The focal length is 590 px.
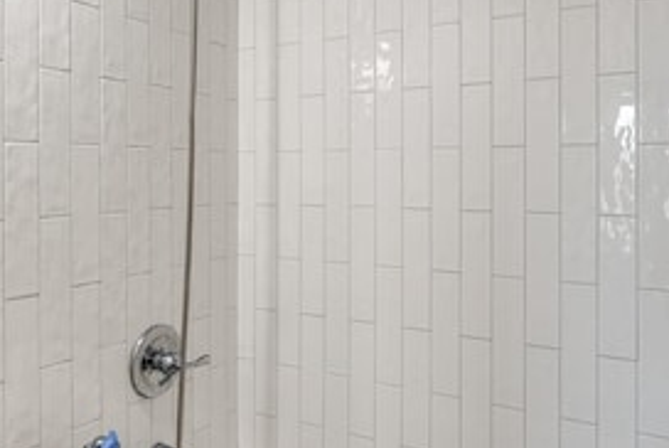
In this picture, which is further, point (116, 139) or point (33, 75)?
point (116, 139)

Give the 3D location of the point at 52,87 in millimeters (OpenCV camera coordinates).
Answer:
(-575, -282, 1148)

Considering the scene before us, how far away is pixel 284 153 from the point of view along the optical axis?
1.66 metres

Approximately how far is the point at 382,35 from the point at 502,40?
1.02 ft

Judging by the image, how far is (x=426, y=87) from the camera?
57.5 inches

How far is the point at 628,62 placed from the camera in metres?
1.25

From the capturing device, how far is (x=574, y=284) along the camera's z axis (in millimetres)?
1336

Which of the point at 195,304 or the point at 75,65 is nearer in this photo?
the point at 75,65

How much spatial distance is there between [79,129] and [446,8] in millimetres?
909

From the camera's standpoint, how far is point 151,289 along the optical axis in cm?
143

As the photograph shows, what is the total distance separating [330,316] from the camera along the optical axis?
1630mm

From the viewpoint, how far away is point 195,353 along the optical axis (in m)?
1.62

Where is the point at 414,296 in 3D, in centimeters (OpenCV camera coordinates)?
(20, 18, 152)

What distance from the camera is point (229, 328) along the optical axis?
1.74 metres

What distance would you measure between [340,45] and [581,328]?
36.0 inches

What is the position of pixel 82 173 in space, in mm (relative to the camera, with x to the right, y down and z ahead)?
(-541, -113, 1224)

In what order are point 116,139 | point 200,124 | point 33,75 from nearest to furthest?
point 33,75, point 116,139, point 200,124

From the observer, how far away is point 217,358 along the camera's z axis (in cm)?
170

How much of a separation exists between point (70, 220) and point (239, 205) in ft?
1.98

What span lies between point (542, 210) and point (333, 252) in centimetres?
55

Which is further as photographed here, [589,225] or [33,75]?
[589,225]

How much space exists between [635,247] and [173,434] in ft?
3.88

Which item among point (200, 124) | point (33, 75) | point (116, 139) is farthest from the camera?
point (200, 124)
